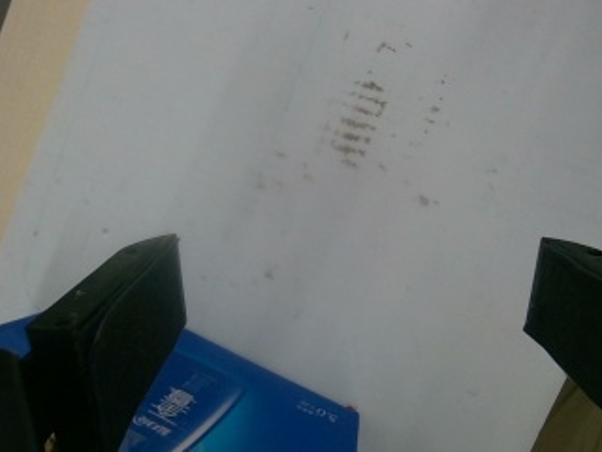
What's the z-distance of the surface at (x=247, y=370) from the camera? Tell me briefly.
I'd say 336 mm.

Now determine: the surface at (x=40, y=366) or the surface at (x=360, y=27), which is farther from the camera? Tell me briefly.
I'd go with the surface at (x=360, y=27).

The surface at (x=409, y=202) is how far from the camera? Tell me briefly.
About 336 mm.

